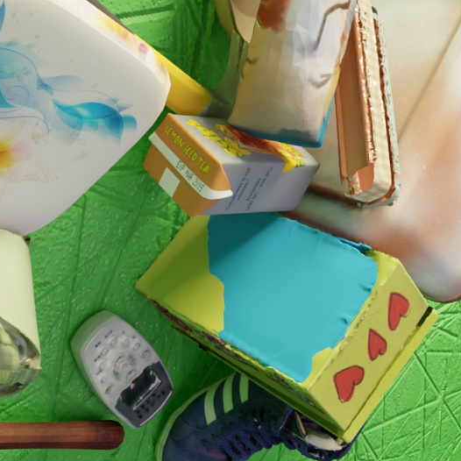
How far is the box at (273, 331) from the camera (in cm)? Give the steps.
Edges: (183, 224), (400, 371)
True span ≈ 20.9 cm
Apparent span = √((400 - 183)² + (371 - 224)²) = 262 px
Focal length ≈ 800 px
Distance = focal length × true span / apparent span = 800 × 20.9 / 262 = 63.8 cm
